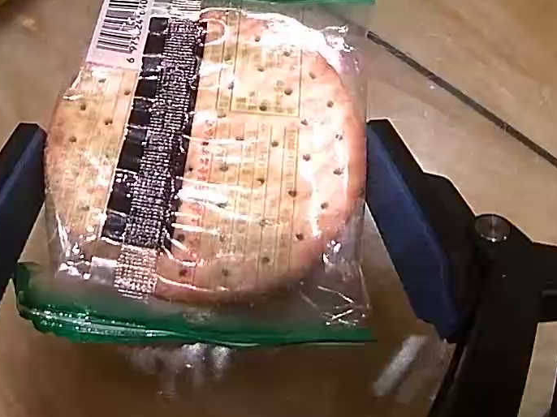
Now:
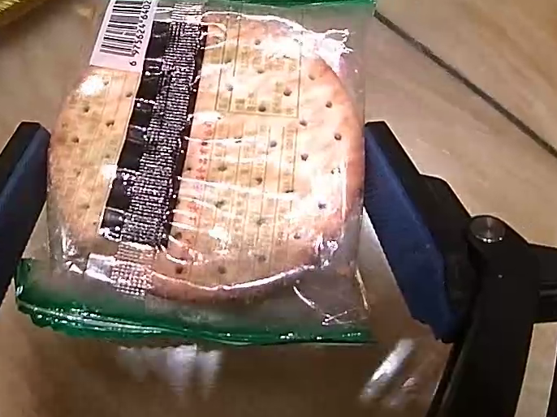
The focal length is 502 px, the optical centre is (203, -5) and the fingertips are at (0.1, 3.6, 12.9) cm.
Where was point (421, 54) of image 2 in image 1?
[372, 43]
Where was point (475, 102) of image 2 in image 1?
[432, 90]
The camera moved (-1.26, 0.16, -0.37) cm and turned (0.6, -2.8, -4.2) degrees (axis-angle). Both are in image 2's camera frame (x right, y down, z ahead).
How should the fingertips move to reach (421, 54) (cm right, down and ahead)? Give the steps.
Same point in image 1: (372, 43)
Lens distortion: too large to triangulate
Depth ≈ 16.4 cm
Right of the camera ≈ 7.7 cm
Down from the camera ≈ 2.1 cm
Offset = (right, down, depth) - fingertips = (7.7, 2.1, 16.4) - (0.1, 3.6, 12.9) = (7.6, -1.5, 3.5) cm
Between the fingers? no
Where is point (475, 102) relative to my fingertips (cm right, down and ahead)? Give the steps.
Same point in image 1: (432, 90)
Lens distortion: too large to triangulate
Depth ≈ 14.8 cm
Right of the camera ≈ 9.2 cm
Down from the camera ≈ 3.6 cm
Offset = (right, down, depth) - fingertips = (9.2, 3.6, 14.8) - (0.1, 3.6, 12.9) = (9.1, 0.0, 1.9) cm
Between the fingers? no
